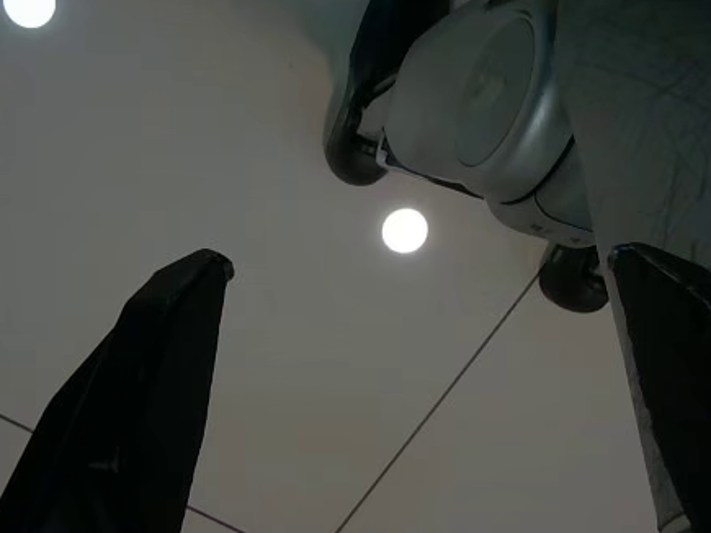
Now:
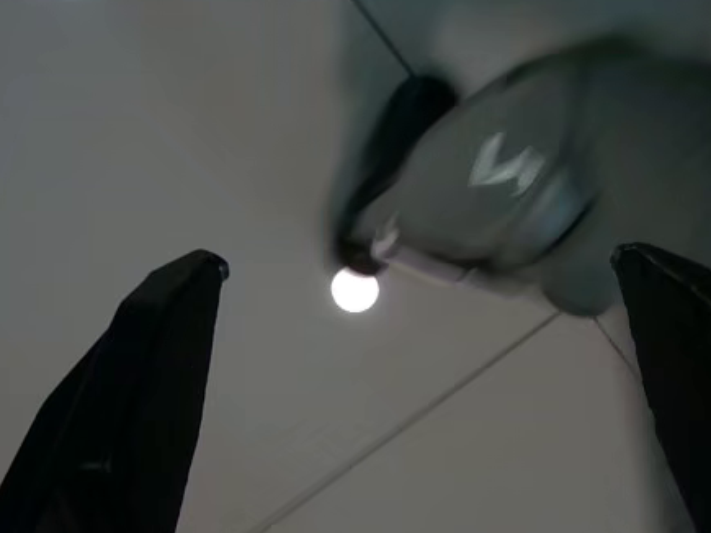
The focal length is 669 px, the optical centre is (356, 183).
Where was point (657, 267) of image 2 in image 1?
on the gripper
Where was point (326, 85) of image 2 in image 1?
out of view
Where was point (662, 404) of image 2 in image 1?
on the gripper
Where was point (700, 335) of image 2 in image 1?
on the gripper
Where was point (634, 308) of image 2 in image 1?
on the gripper
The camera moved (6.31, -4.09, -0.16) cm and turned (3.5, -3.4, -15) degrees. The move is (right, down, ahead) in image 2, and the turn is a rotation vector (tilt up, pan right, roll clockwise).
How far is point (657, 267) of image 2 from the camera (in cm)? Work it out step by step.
Same point in image 1: it moves with the camera, so can't triangulate
Depth by eye ≈ 9.9 cm
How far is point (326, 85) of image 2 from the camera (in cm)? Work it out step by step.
Same point in image 1: out of view, so can't triangulate
Depth by eye ≈ 59.2 cm
